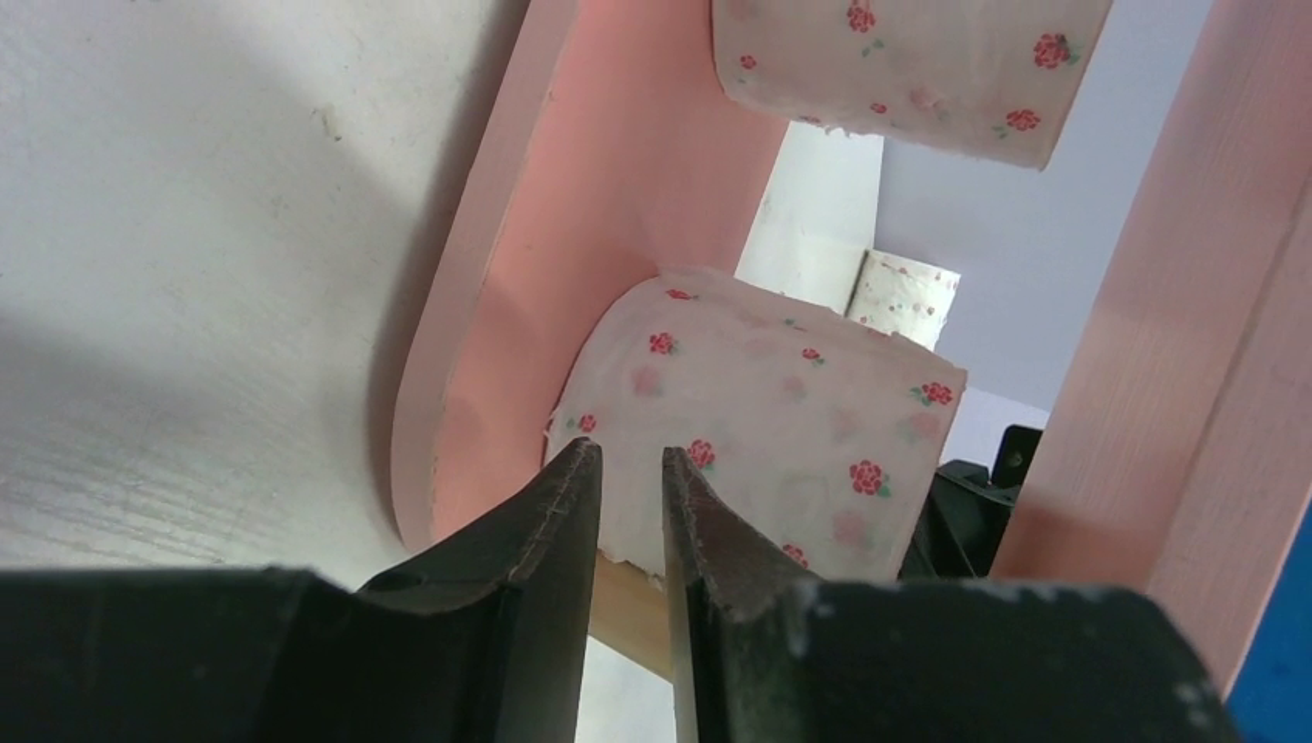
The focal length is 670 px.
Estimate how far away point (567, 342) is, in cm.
21.7
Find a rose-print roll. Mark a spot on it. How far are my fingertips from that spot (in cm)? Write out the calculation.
Where the fingertips would meet: at (629, 456), depth ≈ 14.9 cm
Rose-print roll: at (803, 403), depth ≈ 20.8 cm
Ahead = object depth − fingertip depth = 20.8 − 14.9 = 5.9 cm
Right of the fingertips ≈ 5.2 cm
Down from the fingertips ≈ -1.0 cm
Total distance = √(ahead² + right² + down²) = √(5.9² + 5.2² + (-1.0)²) = 7.9 cm
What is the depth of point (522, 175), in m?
0.17
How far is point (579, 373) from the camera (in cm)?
22.6
